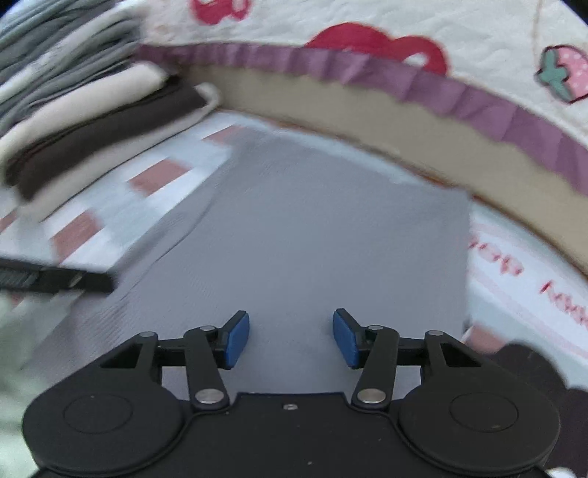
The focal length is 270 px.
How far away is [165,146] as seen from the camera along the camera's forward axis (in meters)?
0.360

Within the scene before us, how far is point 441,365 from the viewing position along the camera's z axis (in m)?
0.067

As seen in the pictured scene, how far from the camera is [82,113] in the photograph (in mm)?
239

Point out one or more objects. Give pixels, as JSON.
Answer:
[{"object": "grey garment", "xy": [312, 228]}, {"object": "quilt", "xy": [477, 33]}]

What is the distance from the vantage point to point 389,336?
0.091 metres

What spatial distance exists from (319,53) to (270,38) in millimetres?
80

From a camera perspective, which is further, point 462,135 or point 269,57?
point 269,57

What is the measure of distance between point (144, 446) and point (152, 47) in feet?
2.111

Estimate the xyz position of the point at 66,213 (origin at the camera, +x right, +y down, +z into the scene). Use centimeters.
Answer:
(-28.9, -5.5, 26.8)

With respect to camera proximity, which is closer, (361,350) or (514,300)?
(361,350)

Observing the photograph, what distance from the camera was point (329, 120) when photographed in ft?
1.105

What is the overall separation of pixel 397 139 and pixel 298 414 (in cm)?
32.8

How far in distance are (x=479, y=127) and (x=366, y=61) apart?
14.5 centimetres

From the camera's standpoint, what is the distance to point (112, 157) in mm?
302

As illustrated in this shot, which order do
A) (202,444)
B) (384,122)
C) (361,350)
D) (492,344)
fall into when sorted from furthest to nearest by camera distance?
(384,122) > (492,344) > (361,350) > (202,444)

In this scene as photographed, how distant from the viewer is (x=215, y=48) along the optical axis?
1.130 feet

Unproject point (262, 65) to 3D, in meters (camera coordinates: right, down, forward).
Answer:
(-0.039, -0.275, 0.328)

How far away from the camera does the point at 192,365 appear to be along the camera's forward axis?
7.0cm
